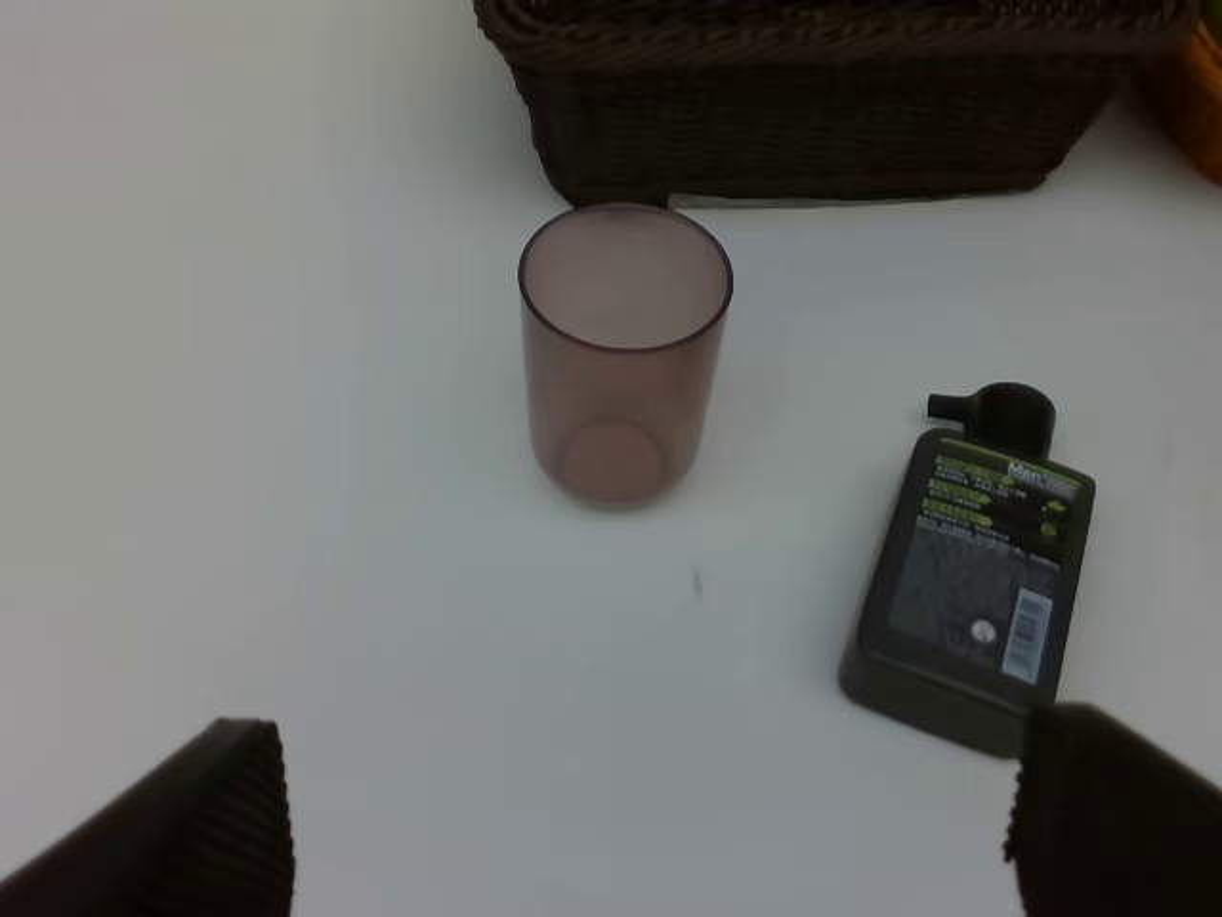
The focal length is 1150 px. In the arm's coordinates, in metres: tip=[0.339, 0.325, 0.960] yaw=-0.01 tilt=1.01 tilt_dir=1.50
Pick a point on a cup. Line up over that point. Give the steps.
Cup: at (625, 285)
Going straight down, the gripper lands: below the picture
Error right in the picture ≈ 0.016 m
Error up in the picture ≈ 0.242 m
Picture right, in the arm's axes = (cos(yaw), sin(yaw)) = (cos(-0.01), sin(-0.01)) = (1.000, -0.010)
Picture up, in the arm's axes = (-sin(yaw), cos(yaw)) = (0.010, 1.000)
Move = error right × picture right + error up × picture up = 0.016 × (1.000, -0.010) + 0.242 × (0.010, 1.000) = (0.018, 0.242) m
Goal = tip + move = (0.339, 0.325) + (0.018, 0.242) = (0.357, 0.567) m
Length of the move = √(0.018² + 0.242²) = 0.243 m
Already lined up (within 0.02 m)? 0.243 ≥ 0.02, so no
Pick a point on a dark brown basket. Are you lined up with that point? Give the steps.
Dark brown basket: at (850, 100)
Going straight down, the gripper lands: below the picture
Error right in the picture ≈ 0.109 m
Error up in the picture ≈ 0.346 m
Picture right, in the arm's axes = (cos(yaw), sin(yaw)) = (cos(-0.01), sin(-0.01)) = (1.000, -0.010)
Picture up, in the arm's axes = (-sin(yaw), cos(yaw)) = (0.010, 1.000)
Move = error right × picture right + error up × picture up = 0.109 × (1.000, -0.010) + 0.346 × (0.010, 1.000) = (0.112, 0.345) m
Goal = tip + move = (0.339, 0.325) + (0.112, 0.345) = (0.451, 0.670) m
Length of the move = √(0.112² + 0.345²) = 0.363 m
Lined up (within 0.02 m)? 0.363 ≥ 0.02, so no
